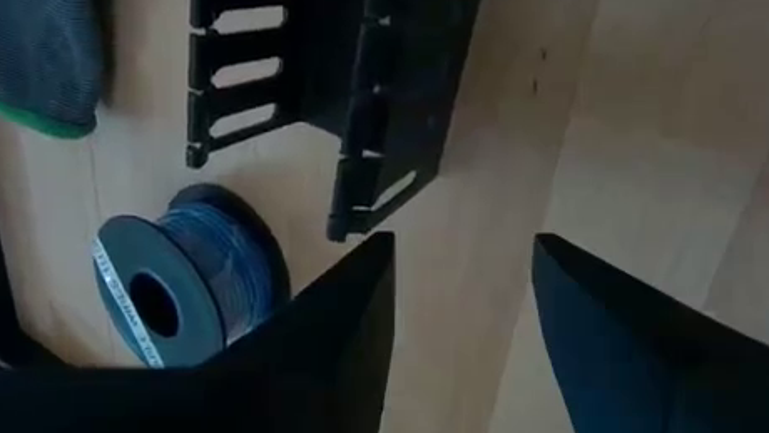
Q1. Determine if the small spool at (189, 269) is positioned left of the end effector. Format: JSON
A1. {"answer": true}

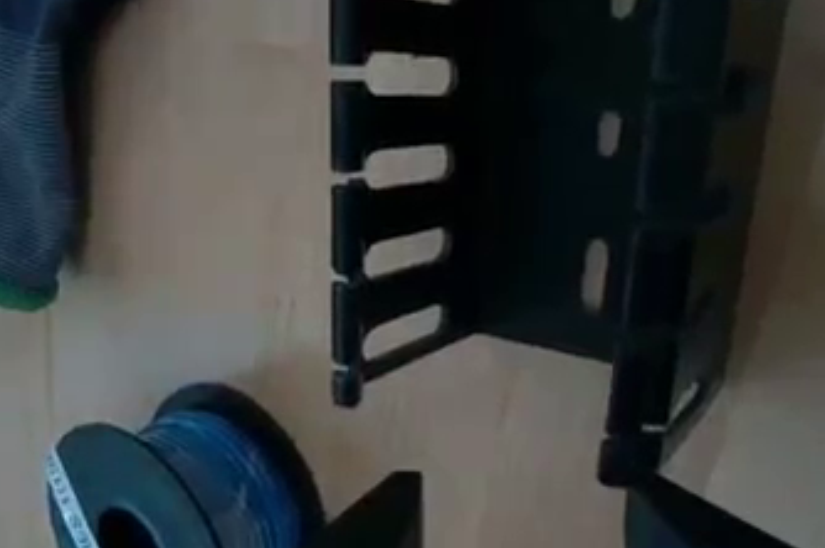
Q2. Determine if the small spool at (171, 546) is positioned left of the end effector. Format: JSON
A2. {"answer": true}

